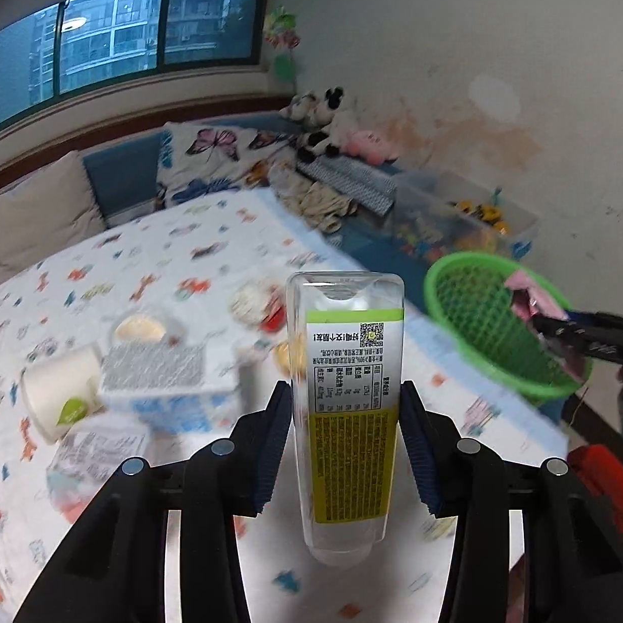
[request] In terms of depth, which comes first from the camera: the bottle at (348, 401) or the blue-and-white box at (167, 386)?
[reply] The bottle
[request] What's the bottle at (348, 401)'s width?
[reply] 39 mm
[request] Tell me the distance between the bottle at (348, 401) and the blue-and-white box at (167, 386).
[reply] 138 mm
